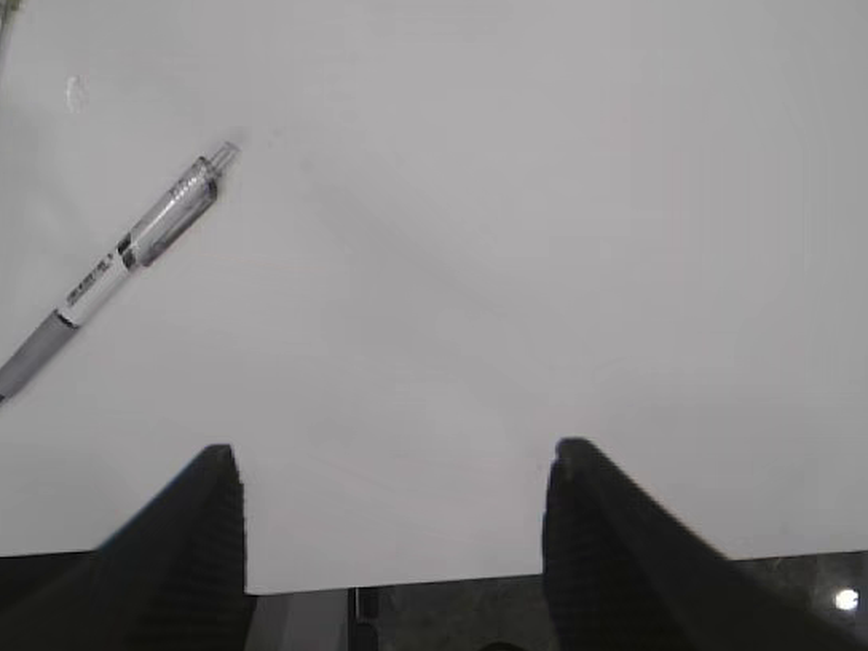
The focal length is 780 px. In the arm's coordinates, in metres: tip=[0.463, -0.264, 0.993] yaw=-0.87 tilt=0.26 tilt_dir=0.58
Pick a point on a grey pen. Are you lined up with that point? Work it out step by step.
Grey pen: at (192, 195)
Going straight down, the gripper lands at: (365, 276)
Gap right in the image ≈ -0.069 m
Gap up in the image ≈ 0.033 m
Image right, in the arm's axes = (cos(yaw), sin(yaw)) = (cos(-0.87), sin(-0.87)) = (0.645, -0.764)
Image up, in the arm's axes = (-sin(yaw), cos(yaw)) = (0.764, 0.645)
Move = gap right * image right + gap up * image up = -0.069 * (0.645, -0.764) + 0.033 * (0.764, 0.645) = (-0.019, 0.074) m
Target = tip + move = (0.463, -0.264) + (-0.019, 0.074) = (0.444, -0.190) m
Length of the move = sqrt((-0.019)^2 + 0.074^2) = 0.076 m
Lined up (within 0.02 m)? 0.076 >= 0.02, so no
